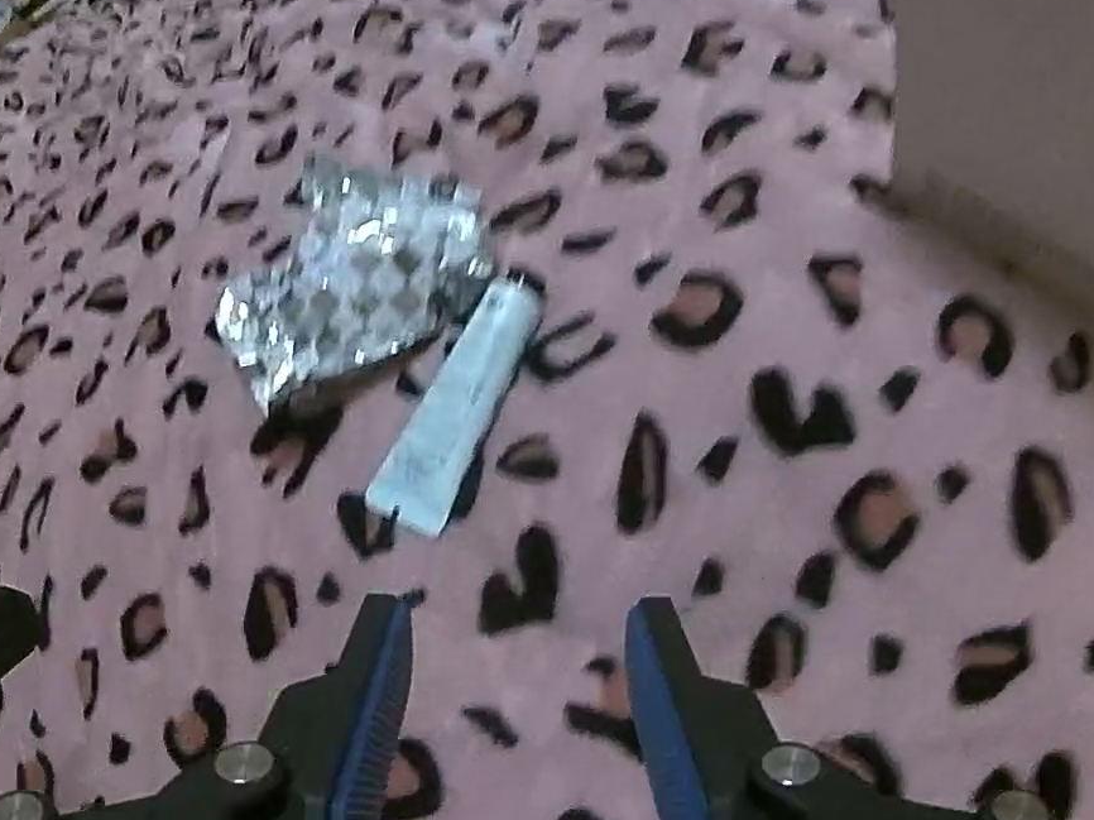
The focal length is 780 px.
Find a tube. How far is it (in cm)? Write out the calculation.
Pixel: (461, 403)
Endpoints: (396, 522), (535, 293)
Size in the image = sqrt((535 - 396)^2 + (522 - 293)^2) = 268 px
Physical size ≈ 10.6 cm
Depth = focal length * physical size / size in the image = 780 * 10.6 / 268 = 30.9 cm
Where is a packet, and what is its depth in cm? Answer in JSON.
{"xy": [360, 283], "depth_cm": 32.2}
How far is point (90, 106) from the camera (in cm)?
63.1
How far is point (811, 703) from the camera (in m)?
0.219
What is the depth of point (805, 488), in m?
0.246
